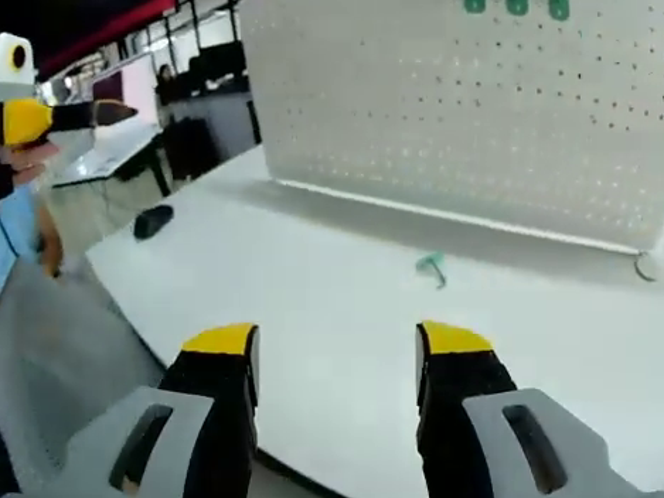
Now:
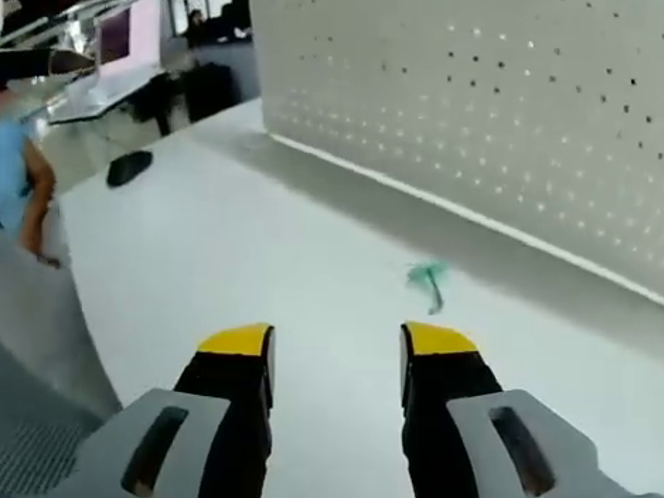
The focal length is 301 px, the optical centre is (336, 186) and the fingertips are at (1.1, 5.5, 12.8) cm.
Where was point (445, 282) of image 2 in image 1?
[446, 265]
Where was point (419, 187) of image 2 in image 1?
[412, 204]
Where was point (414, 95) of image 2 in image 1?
[396, 133]
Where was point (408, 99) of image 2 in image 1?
[391, 137]
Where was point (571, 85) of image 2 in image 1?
[517, 106]
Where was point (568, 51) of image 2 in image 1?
[511, 81]
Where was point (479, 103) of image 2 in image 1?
[449, 132]
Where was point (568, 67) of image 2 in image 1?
[515, 93]
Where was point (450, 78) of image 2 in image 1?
[423, 115]
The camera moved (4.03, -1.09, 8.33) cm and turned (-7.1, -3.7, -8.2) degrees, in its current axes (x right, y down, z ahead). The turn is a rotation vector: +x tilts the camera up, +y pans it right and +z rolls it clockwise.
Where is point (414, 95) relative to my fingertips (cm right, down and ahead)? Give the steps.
Match in image 1: (396, 133)
Lens distortion: too large to triangulate
Depth ≈ 30.6 cm
Right of the camera ≈ 8.3 cm
Down from the camera ≈ -9.8 cm
From the fingertips = (right, down, depth) - fingertips = (8.3, -9.8, 30.6) - (1.1, 5.5, 12.8) = (7.2, -15.3, 17.8) cm
If I closed now, would that point be between the fingertips? no
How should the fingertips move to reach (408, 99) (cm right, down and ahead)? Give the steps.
Match in image 1: (391, 137)
Lens distortion: too large to triangulate
Depth ≈ 31.3 cm
Right of the camera ≈ 7.8 cm
Down from the camera ≈ -9.5 cm
From the fingertips = (right, down, depth) - fingertips = (7.8, -9.5, 31.3) - (1.1, 5.5, 12.8) = (6.7, -15.0, 18.5) cm
If I closed now, would that point be between the fingertips? no
